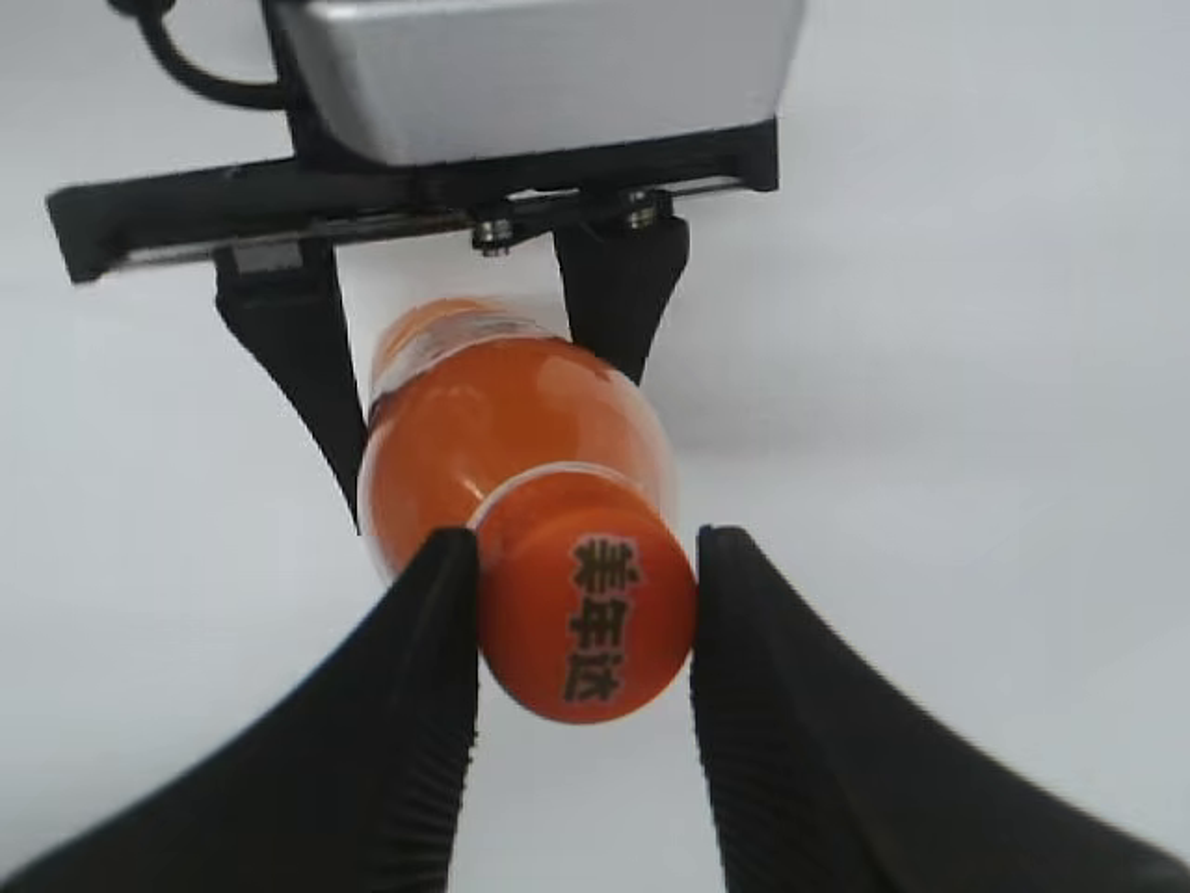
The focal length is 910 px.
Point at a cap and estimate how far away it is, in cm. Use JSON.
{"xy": [588, 596], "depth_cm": 11.3}
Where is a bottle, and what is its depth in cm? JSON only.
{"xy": [506, 432], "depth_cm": 15.2}
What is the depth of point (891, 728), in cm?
7.5
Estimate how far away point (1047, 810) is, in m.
0.064
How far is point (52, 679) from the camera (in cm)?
33.4
